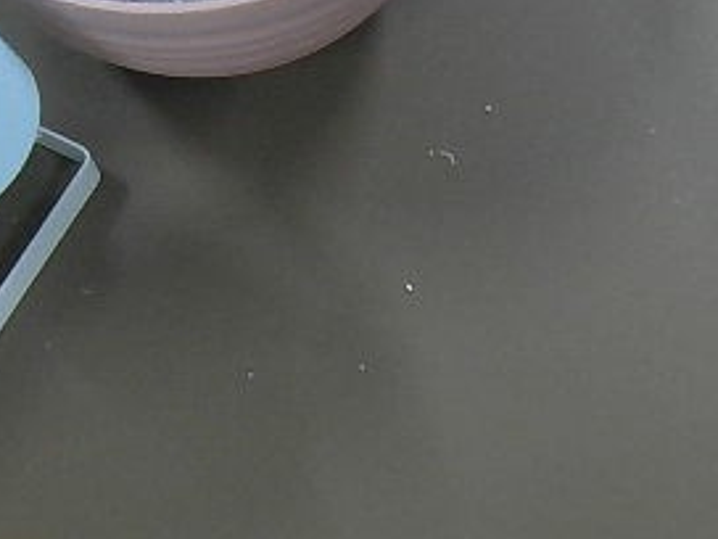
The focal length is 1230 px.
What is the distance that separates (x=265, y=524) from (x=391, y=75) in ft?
0.592

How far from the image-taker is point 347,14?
432mm

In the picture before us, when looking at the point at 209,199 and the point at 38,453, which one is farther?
the point at 209,199

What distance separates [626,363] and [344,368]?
0.331ft

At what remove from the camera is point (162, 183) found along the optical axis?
47.2 cm

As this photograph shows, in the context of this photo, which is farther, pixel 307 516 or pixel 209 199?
pixel 209 199

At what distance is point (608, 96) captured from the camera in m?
0.478

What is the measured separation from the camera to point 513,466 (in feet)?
1.377

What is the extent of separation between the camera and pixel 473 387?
432mm

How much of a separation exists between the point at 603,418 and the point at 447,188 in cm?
10.5

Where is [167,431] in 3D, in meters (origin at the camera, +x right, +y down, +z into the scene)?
(-0.066, 0.056, 0.432)

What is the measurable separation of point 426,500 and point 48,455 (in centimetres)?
13.0

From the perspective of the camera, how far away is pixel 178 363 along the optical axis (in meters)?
0.443

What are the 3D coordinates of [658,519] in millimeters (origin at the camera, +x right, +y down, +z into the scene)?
(102, 85, 408)

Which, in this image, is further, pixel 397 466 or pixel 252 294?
pixel 252 294

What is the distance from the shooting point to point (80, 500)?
424 mm

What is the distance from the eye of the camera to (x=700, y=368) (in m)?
0.430

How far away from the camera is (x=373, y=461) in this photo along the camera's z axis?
0.424 meters

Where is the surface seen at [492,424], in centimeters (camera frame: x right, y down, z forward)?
(4.6, 5.4, 42.6)

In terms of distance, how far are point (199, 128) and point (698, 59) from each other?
19.4cm

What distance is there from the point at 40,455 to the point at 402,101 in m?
0.186
